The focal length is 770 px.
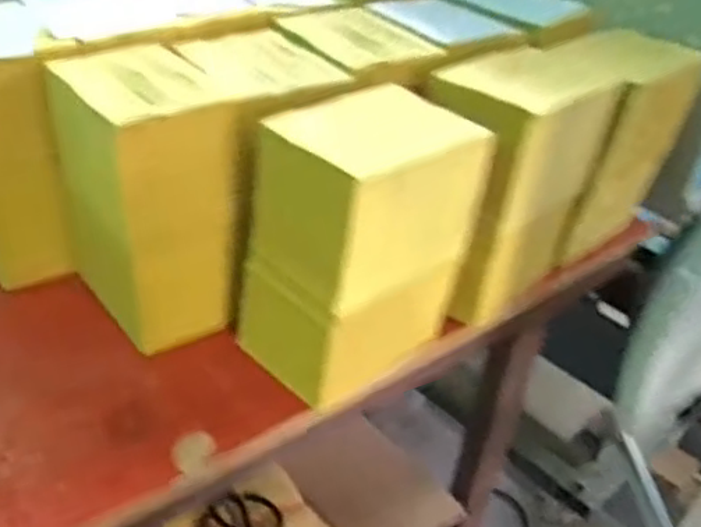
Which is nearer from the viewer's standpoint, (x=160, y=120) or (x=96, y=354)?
(x=160, y=120)

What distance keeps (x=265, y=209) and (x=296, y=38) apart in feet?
0.80

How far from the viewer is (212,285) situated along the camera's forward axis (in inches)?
28.69

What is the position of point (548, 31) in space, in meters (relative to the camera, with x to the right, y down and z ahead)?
(0.211, -0.249, 0.858)

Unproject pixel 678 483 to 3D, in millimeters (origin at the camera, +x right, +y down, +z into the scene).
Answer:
(696, 470, 1686)

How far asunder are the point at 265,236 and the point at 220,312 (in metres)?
0.12

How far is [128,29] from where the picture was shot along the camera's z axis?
761 mm

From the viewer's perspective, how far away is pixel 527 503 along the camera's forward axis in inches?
66.69

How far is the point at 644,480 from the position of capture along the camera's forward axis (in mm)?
729

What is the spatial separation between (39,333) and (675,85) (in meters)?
0.68

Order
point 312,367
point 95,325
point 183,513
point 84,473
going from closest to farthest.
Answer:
point 84,473 < point 312,367 < point 95,325 < point 183,513

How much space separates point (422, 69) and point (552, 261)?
26.9 centimetres

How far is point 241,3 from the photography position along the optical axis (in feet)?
2.67

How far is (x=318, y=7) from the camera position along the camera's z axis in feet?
2.82

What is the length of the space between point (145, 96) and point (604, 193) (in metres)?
0.49

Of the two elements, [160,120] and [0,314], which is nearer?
[160,120]

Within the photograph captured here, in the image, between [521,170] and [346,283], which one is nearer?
[346,283]

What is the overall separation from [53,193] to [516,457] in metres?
1.13

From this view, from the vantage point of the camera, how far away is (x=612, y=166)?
0.84 meters

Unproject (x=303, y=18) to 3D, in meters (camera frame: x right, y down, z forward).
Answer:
(-0.052, -0.261, 0.838)

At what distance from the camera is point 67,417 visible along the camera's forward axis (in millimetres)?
648

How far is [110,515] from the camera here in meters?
0.58

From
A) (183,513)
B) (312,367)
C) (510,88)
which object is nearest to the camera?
(312,367)
